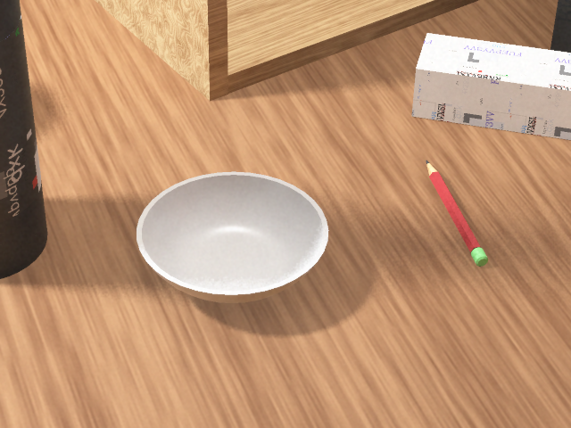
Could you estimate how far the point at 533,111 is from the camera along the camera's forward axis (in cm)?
89.2

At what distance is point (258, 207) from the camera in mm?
820

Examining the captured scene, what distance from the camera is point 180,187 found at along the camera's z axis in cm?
81.1

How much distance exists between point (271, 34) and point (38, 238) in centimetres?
25.7

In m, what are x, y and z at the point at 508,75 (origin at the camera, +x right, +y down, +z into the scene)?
(0.143, -0.089, 0.888)

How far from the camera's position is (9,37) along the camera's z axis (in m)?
0.708

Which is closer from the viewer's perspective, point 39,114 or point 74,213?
point 74,213

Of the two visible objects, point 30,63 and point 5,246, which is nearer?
point 5,246

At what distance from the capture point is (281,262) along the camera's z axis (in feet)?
2.613

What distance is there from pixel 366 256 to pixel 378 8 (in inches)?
10.11

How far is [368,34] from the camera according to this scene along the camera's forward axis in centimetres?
98.6

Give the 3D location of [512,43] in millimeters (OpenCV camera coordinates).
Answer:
(162, -122, 991)

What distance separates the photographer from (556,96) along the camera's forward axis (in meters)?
0.882

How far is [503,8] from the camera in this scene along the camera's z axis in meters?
1.029

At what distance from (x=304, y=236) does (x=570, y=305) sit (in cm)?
15.5

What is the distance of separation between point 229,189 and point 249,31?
0.187 meters

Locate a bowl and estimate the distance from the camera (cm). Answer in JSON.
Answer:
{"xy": [232, 235], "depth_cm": 81.4}

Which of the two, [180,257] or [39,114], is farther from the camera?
[39,114]
